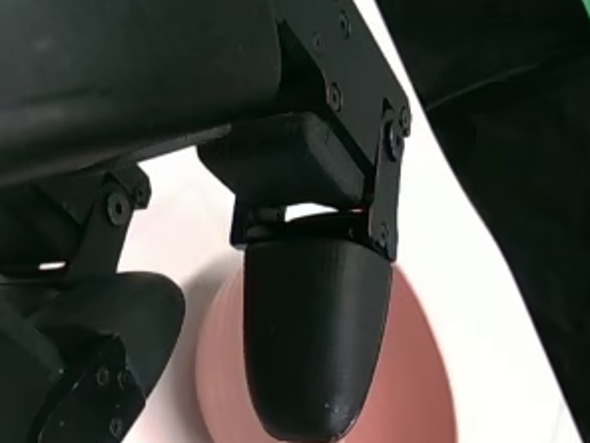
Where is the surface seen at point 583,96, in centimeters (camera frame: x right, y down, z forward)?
(30.9, -13.3, 86.5)

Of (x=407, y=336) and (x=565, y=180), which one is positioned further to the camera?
(x=565, y=180)

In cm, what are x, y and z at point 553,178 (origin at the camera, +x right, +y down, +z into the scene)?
(29.2, -4.8, 90.3)

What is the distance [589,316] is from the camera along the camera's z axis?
940mm

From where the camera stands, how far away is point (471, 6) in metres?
0.87

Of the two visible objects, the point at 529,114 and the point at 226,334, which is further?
the point at 529,114

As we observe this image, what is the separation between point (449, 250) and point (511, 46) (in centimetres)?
38.8

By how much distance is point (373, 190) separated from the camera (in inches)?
5.14

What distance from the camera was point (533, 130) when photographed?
89.7 centimetres

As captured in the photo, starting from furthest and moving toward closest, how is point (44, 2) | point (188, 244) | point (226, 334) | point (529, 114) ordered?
point (529, 114)
point (188, 244)
point (226, 334)
point (44, 2)

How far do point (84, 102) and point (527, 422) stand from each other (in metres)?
0.59

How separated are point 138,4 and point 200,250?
268mm

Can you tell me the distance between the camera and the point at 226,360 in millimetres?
280

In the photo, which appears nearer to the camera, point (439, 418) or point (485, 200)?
point (439, 418)

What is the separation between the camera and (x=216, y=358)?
0.28 metres

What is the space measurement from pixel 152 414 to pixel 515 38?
697 millimetres

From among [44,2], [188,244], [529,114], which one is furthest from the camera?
[529,114]

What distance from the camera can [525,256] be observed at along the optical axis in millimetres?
947

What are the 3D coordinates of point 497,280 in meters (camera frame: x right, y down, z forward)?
(0.163, 0.048, 0.634)

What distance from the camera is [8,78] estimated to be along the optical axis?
0.07m

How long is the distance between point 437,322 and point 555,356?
521mm

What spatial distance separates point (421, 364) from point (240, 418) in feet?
0.35

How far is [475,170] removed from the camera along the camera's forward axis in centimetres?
93.6
